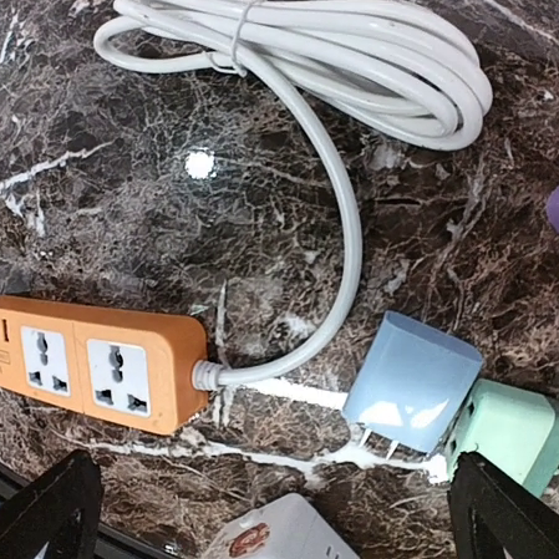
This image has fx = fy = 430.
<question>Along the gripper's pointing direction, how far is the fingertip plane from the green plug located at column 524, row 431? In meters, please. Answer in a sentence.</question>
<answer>Along where the gripper points, the separation between its tips and the green plug located at column 524, row 431 is 0.033 m.</answer>
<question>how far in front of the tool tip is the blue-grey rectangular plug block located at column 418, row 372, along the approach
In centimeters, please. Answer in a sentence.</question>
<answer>To be level with the blue-grey rectangular plug block located at column 418, row 372, the gripper must still advance 5.3 cm.</answer>
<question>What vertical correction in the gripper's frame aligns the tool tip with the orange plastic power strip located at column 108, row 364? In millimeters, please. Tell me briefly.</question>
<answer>Go 31 mm down.</answer>
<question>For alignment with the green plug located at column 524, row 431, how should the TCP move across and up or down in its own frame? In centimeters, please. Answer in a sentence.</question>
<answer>It's 9.4 cm right and 2.8 cm down in the gripper's frame.</answer>
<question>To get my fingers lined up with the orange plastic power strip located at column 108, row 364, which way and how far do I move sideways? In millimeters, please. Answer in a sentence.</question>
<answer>Compared with the fingertips, the orange plastic power strip located at column 108, row 364 sits off to the side by 76 mm left.</answer>
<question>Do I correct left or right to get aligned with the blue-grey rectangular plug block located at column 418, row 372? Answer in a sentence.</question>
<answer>Relative to the end effector, the blue-grey rectangular plug block located at column 418, row 372 falls on the right.</answer>
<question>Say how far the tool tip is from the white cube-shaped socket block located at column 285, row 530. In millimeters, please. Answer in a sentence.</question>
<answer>The gap from the gripper tips to the white cube-shaped socket block located at column 285, row 530 is around 90 mm.</answer>
